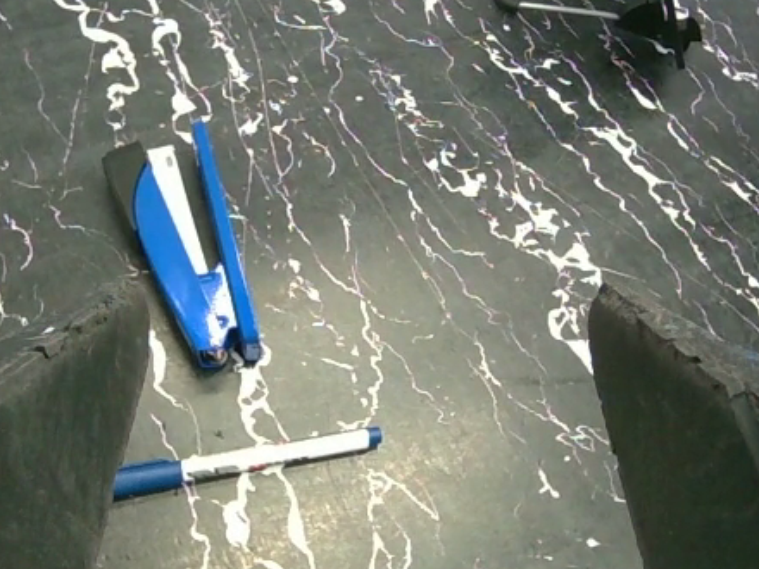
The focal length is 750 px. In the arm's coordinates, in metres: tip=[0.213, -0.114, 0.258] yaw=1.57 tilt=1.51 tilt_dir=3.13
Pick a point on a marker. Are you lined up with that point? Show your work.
Marker: at (161, 475)
Spot straight below the gripper: (272, 554)
Error right in the image ≈ -0.056 m
Error up in the image ≈ 0.031 m
Image right, in the arm's axes = (cos(yaw), sin(yaw)) = (cos(1.57), sin(1.57)) = (0.001, 1.000)
Image up, in the arm's axes = (-sin(yaw), cos(yaw)) = (-1.000, 0.001)
Move = error right × image right + error up × image up = -0.056 × (0.001, 1.000) + 0.031 × (-1.000, 0.001) = (-0.031, -0.056) m
Target = tip + move = (0.213, -0.114) + (-0.031, -0.056) = (0.182, -0.170) m
Distance to move = √((-0.031)² + (-0.056)²) = 0.064 m
Lined up (within 0.02 m)? 0.064 ≥ 0.02, so no
